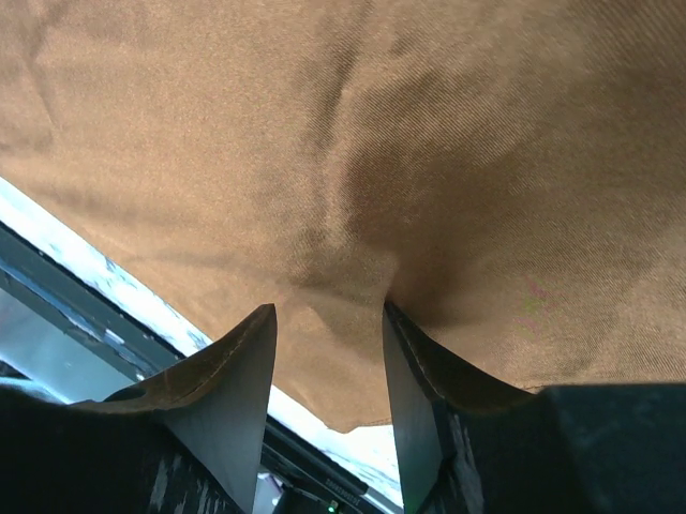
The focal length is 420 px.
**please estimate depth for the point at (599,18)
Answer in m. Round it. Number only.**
0.07

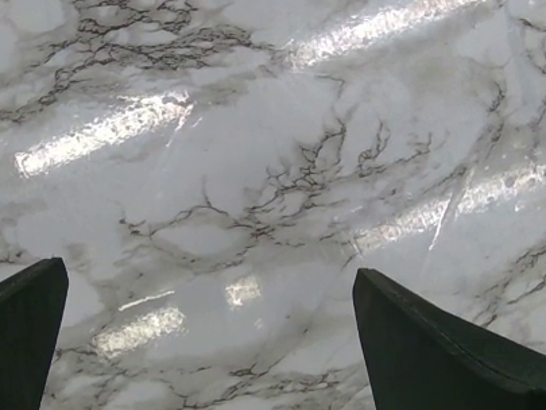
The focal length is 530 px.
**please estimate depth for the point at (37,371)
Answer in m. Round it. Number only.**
0.12

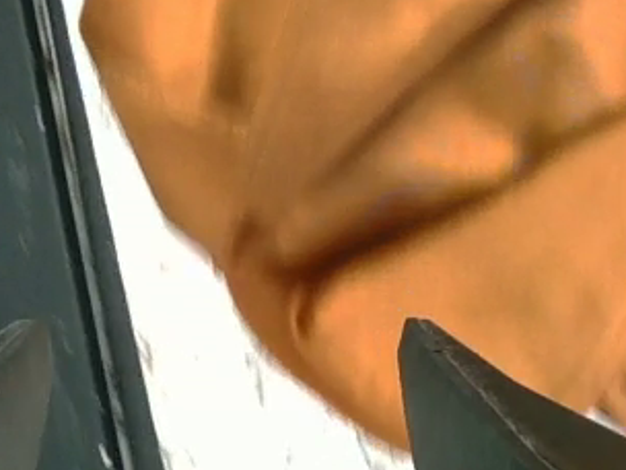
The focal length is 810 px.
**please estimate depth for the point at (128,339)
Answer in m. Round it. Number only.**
0.31

